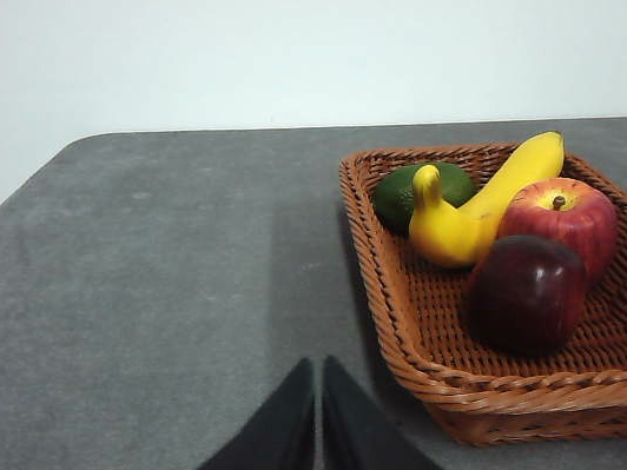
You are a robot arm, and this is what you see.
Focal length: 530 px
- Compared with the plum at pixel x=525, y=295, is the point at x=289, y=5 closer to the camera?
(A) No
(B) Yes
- (A) No
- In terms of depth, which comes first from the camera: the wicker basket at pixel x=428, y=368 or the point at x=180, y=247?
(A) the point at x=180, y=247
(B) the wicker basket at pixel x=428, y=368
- (B) the wicker basket at pixel x=428, y=368
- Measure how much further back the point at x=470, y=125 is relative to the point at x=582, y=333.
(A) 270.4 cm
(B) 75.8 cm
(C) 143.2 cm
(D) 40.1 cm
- (D) 40.1 cm
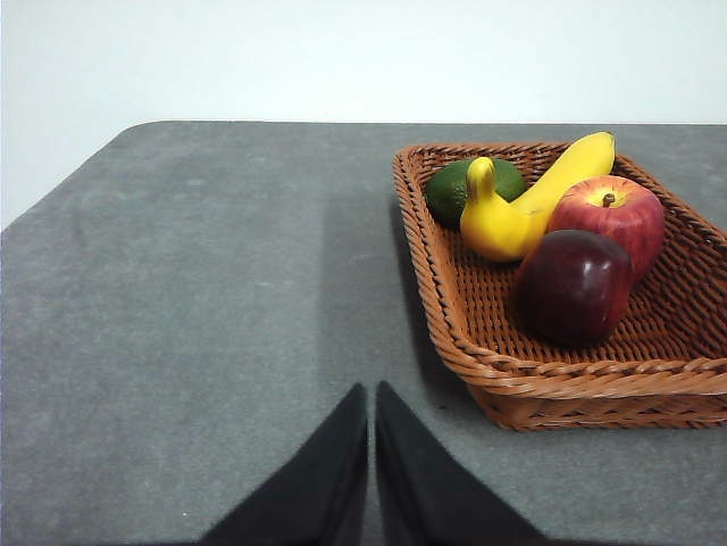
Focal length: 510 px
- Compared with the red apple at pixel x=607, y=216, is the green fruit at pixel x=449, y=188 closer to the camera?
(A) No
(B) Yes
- (A) No
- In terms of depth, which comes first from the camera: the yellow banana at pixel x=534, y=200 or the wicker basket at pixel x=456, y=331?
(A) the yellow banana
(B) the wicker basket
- (B) the wicker basket
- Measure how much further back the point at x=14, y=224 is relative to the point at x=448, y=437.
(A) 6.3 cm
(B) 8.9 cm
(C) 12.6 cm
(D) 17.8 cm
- (D) 17.8 cm
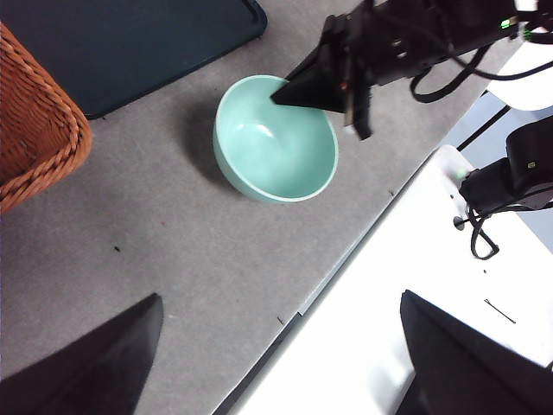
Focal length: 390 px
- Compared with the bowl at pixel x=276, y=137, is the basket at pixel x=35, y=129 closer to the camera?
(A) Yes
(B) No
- (A) Yes
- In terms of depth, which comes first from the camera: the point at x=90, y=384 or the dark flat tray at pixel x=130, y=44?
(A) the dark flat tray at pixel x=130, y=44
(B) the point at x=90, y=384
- (B) the point at x=90, y=384
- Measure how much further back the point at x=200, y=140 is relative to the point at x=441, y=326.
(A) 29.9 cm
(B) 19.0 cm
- (A) 29.9 cm
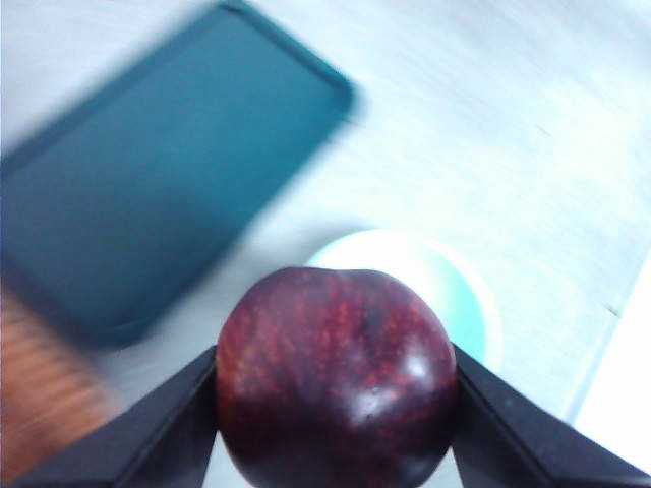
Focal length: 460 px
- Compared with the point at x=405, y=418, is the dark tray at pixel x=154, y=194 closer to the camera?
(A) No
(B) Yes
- (A) No
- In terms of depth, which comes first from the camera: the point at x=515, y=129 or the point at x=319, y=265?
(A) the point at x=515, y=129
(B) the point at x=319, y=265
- (B) the point at x=319, y=265
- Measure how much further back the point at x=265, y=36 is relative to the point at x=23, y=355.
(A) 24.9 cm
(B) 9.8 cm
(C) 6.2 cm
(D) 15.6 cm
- (D) 15.6 cm
